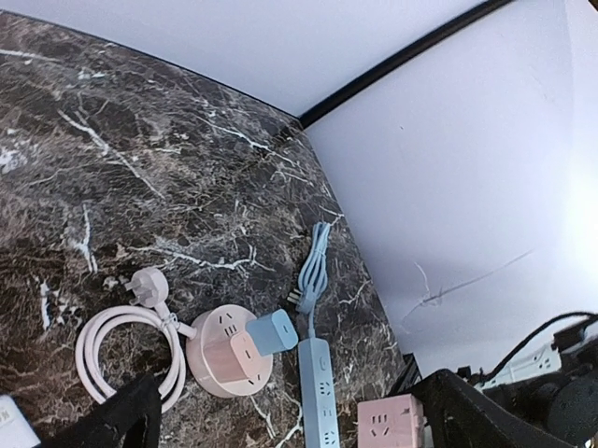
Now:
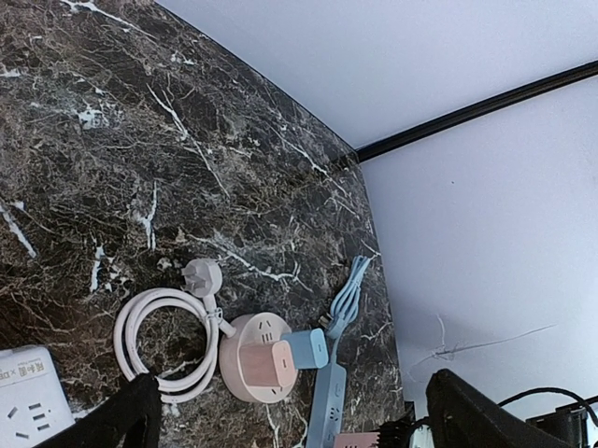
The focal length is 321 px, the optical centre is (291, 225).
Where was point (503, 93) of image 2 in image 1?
[435, 29]
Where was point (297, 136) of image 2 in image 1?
[229, 119]
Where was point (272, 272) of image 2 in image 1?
[226, 262]
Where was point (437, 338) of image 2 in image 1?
[421, 285]
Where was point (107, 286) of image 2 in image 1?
[59, 319]
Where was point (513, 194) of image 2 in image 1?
[465, 127]
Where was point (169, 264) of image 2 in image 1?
[115, 282]
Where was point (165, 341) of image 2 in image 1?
[129, 358]
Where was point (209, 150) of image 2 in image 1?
[134, 157]
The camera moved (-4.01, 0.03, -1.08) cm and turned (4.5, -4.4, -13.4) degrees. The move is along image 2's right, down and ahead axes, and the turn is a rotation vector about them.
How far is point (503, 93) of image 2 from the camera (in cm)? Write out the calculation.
Match in image 1: (435, 29)
Lens distortion: too large to triangulate
Depth ~ 69.9 cm
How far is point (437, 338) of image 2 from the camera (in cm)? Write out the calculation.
Match in image 1: (421, 285)
Lens distortion: too large to triangulate
Depth ~ 73.1 cm
